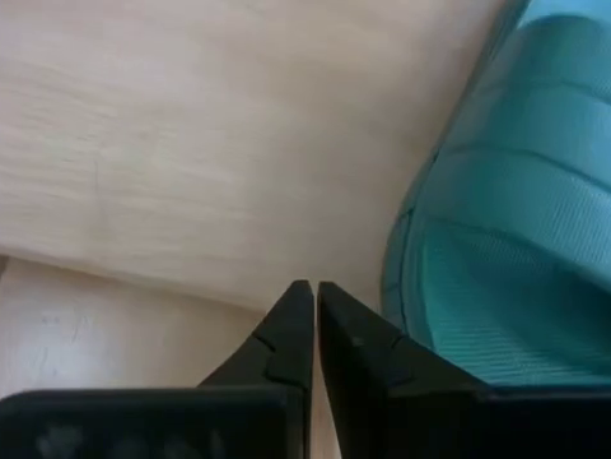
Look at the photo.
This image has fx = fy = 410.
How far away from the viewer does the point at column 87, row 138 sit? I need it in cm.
12.7 centimeters.
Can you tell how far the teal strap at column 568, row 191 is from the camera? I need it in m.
0.119 meters.
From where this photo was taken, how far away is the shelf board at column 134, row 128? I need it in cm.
13.3 centimeters.
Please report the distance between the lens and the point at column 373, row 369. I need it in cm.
It's roughly 6.4 centimeters from the lens.
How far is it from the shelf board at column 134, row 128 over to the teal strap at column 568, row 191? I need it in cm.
Best guess: 13.2 centimeters.
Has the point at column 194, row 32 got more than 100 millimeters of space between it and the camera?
yep
